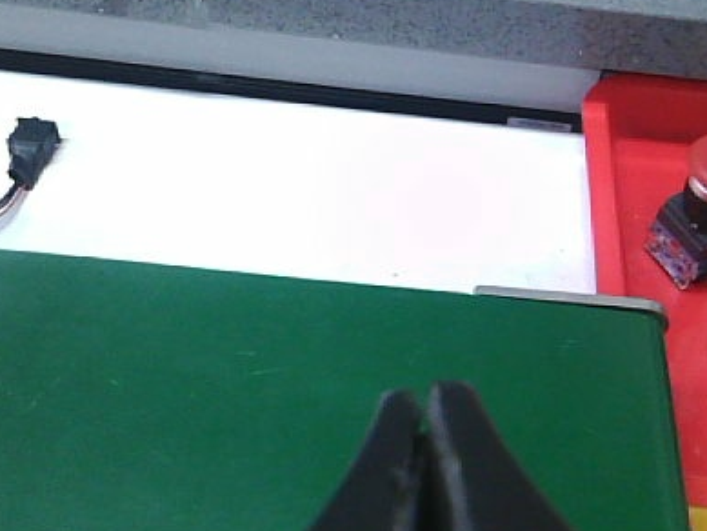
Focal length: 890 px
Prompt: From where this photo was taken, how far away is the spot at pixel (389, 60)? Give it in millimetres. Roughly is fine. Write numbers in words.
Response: Five hundred one millimetres.

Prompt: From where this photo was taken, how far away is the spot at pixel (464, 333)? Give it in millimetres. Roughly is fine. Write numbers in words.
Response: Three hundred forty-six millimetres.

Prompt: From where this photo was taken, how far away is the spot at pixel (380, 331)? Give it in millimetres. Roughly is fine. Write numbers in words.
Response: Three hundred forty-seven millimetres.

